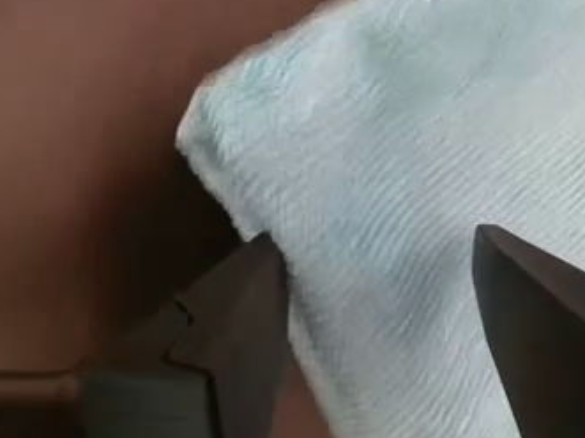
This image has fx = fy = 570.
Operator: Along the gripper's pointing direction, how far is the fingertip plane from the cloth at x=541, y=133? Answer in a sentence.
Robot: In the pointing direction, the distance still to close between the jaws and the cloth at x=541, y=133 is 2.3 centimetres.
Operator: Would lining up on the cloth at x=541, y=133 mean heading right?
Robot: yes
